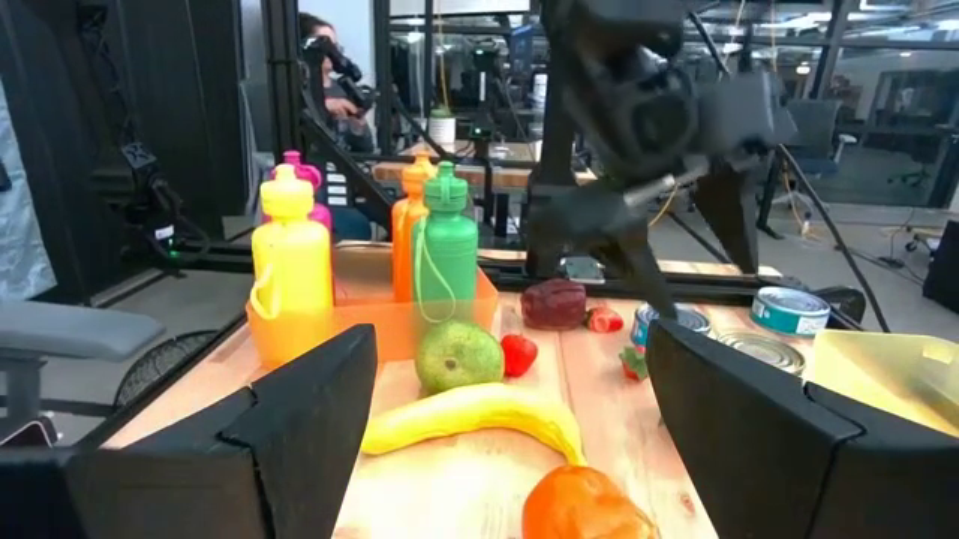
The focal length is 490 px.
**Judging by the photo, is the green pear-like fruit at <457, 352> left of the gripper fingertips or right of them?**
left

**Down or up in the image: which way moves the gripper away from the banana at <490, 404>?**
up

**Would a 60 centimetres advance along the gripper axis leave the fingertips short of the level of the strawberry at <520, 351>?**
No.

